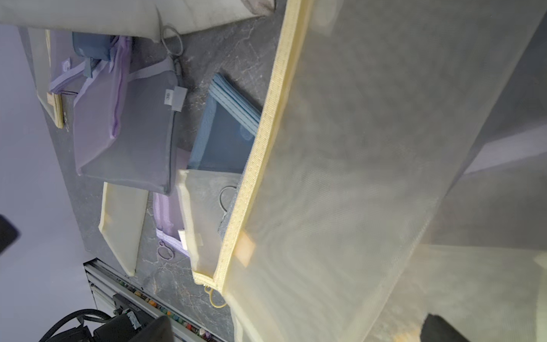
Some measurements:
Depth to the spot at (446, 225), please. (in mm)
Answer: 130 millimeters
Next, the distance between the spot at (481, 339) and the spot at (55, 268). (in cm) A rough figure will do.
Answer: 86 centimeters
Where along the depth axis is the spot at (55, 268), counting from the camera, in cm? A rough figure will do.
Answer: 67 centimeters
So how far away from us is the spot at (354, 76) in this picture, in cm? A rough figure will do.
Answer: 15 centimeters
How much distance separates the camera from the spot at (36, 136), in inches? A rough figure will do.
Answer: 25 inches
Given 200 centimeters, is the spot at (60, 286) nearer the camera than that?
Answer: Yes
